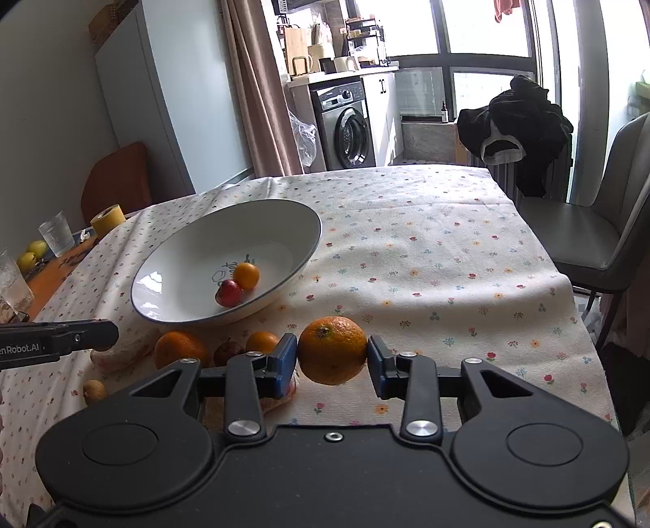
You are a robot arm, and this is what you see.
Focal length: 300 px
Q1. If I drew a straight line from pixel (456, 107) to pixel (397, 87), how long would it be (cm)?
A1. 57.5 cm

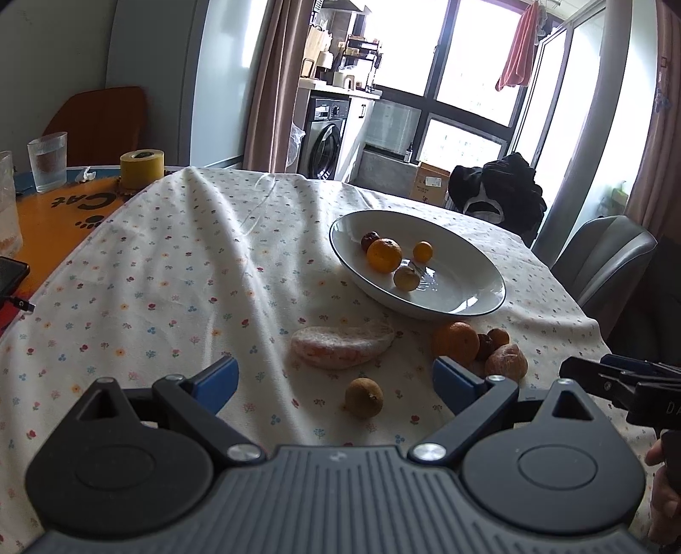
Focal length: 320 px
Q2. If I drew a straight line from pixel (308, 108) to pixel (295, 83), how long would it be (cm)?
A2. 35.0 cm

